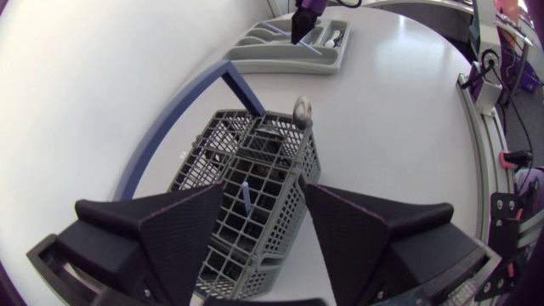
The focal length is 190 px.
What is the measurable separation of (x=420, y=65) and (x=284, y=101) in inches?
14.36

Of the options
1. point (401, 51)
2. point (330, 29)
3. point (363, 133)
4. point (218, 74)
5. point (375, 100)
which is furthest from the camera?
point (330, 29)

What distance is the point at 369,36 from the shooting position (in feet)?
1.52

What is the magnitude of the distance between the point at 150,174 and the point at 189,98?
0.41 meters

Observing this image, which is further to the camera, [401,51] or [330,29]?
[330,29]

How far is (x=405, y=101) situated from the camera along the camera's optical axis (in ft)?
0.99

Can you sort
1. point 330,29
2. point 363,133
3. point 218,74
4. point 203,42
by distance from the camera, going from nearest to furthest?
point 218,74, point 363,133, point 330,29, point 203,42

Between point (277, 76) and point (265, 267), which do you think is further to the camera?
point (277, 76)

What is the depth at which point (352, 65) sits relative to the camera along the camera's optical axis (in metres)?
0.41

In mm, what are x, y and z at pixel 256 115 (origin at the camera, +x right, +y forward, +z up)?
(-10, 241, 29)

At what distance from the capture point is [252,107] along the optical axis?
0.23 meters

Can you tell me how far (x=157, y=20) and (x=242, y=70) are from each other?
0.42 meters

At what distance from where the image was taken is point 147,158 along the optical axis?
122 millimetres

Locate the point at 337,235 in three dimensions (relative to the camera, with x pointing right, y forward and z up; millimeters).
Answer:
(30, 67, -39)

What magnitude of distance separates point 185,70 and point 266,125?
2.121 feet

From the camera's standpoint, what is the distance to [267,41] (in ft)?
2.06

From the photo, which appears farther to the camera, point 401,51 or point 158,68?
point 158,68

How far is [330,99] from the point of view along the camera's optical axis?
375 millimetres

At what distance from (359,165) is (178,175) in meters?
0.27

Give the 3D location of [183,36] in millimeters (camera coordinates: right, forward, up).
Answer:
(-332, 664, 423)

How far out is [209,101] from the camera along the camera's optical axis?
1.750 ft

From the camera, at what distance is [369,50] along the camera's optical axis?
1.396 feet

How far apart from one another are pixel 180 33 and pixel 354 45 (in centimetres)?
64.7
